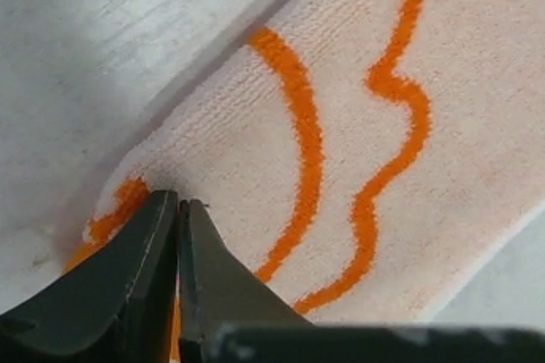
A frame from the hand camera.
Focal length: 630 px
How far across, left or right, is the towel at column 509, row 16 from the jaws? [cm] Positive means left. -9
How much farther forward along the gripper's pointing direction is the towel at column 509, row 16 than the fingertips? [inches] 2
